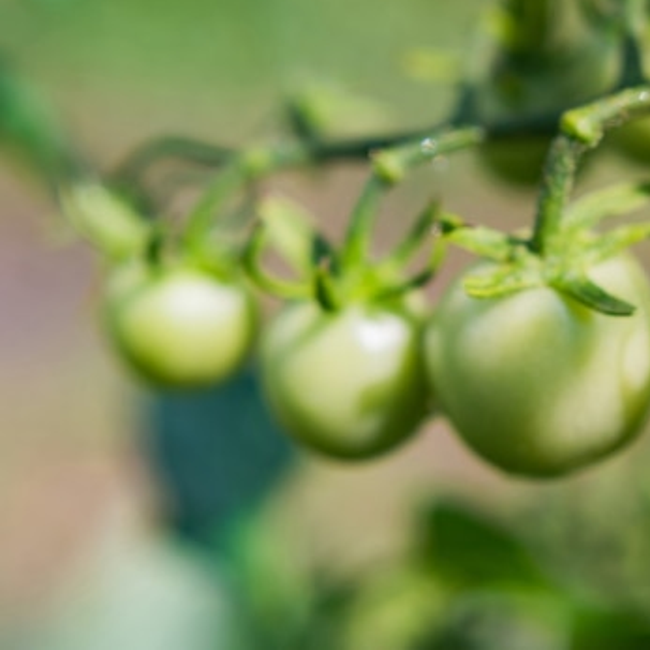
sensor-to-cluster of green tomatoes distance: 0.255 m
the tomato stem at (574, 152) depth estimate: 0.253 m
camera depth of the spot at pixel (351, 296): 0.280 m
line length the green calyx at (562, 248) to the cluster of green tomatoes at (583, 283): 0.007 m
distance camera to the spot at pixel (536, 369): 0.261 m
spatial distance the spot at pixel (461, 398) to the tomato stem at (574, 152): 0.033 m
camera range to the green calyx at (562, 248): 0.259 m
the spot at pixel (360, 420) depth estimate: 0.282 m
